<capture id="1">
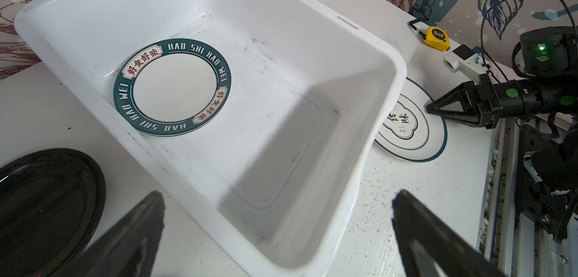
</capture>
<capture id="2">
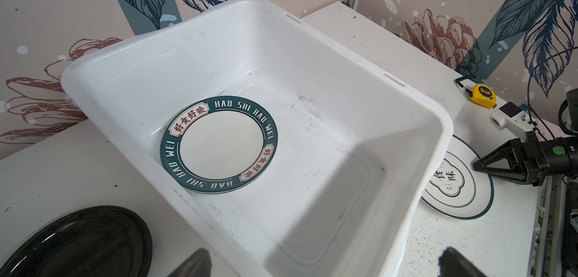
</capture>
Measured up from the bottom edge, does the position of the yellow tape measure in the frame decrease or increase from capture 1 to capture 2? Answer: decrease
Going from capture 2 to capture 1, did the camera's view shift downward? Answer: yes
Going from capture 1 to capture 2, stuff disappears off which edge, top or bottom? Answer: bottom
